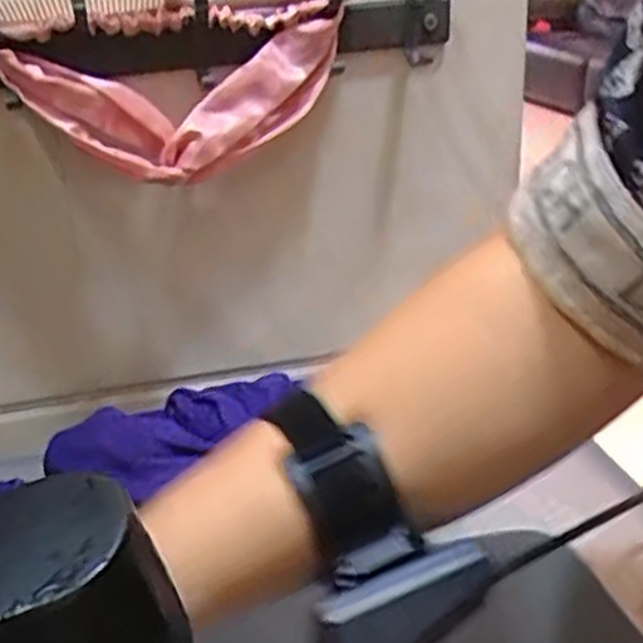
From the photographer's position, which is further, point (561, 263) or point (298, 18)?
point (298, 18)

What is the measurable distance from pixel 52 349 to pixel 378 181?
259 millimetres

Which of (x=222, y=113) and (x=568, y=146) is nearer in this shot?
(x=568, y=146)

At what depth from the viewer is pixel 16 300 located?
58.3cm

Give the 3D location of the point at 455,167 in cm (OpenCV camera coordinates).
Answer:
(9.6, -11.1, 62.7)

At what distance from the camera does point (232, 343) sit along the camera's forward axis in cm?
63.3

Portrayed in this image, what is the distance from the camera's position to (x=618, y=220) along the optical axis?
30.0 centimetres

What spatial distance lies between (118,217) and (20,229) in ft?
0.21

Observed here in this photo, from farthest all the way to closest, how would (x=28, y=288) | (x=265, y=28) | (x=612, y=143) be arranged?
(x=28, y=288) → (x=265, y=28) → (x=612, y=143)

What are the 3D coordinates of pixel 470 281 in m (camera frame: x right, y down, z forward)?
(0.058, -0.016, 0.343)

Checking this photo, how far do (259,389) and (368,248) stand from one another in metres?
0.13

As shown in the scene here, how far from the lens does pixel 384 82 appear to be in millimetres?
572

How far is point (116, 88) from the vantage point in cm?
51.0

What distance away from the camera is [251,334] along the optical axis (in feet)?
2.07

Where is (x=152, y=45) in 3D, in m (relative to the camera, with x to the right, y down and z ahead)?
(-0.102, -0.167, 0.516)

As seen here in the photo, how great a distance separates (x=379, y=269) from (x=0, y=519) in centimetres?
48.2

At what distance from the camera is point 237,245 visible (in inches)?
23.58

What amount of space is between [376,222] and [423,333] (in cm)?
29.9

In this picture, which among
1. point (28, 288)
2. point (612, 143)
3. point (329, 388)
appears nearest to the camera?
point (612, 143)

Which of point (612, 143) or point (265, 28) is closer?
point (612, 143)

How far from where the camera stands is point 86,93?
50.2 centimetres

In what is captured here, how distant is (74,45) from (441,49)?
0.24 meters

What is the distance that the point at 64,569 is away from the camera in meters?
0.17
